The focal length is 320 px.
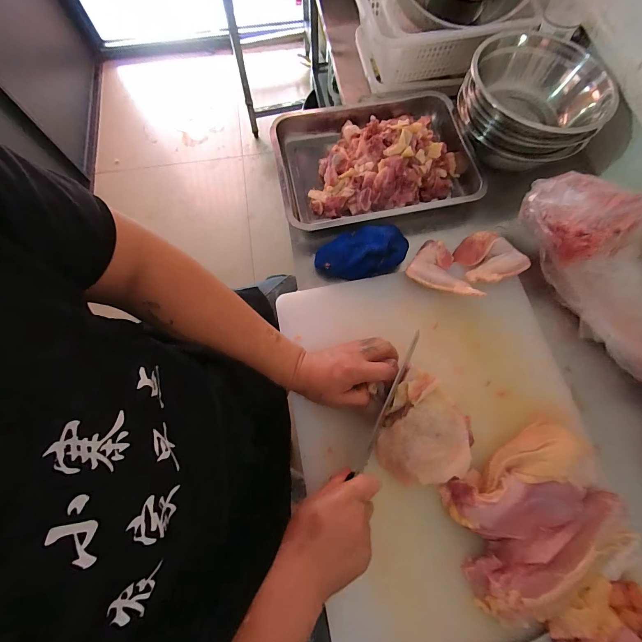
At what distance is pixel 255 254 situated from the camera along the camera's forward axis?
144.7cm

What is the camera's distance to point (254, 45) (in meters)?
1.67

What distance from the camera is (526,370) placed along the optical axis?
48.3 cm

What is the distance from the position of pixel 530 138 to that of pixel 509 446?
486mm

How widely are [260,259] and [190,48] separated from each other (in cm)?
128.4

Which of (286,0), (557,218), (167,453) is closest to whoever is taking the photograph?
(167,453)

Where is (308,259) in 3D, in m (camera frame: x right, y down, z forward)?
(-0.055, -0.272, 1.414)

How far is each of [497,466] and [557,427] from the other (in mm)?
107

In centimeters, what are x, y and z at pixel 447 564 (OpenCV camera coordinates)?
(16.6, 31.8, 42.1)

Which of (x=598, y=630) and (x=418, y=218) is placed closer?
(x=598, y=630)

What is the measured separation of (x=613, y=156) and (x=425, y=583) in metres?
0.79

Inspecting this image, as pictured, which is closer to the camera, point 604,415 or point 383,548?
point 383,548

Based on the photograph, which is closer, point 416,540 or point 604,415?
point 416,540

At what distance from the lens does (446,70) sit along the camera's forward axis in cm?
67.2

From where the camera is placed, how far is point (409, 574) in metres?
0.42

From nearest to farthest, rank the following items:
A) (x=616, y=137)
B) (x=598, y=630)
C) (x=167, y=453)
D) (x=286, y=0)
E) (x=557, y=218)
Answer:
(x=167, y=453)
(x=598, y=630)
(x=557, y=218)
(x=616, y=137)
(x=286, y=0)

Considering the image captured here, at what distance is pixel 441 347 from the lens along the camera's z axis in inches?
19.62

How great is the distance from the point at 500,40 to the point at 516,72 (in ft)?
0.20

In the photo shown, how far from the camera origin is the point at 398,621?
397 millimetres

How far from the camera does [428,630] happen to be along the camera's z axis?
0.39 meters

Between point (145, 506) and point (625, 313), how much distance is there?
2.136 ft

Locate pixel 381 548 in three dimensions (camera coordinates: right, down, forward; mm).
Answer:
(84, 315, 447)

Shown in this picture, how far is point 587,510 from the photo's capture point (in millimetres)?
387
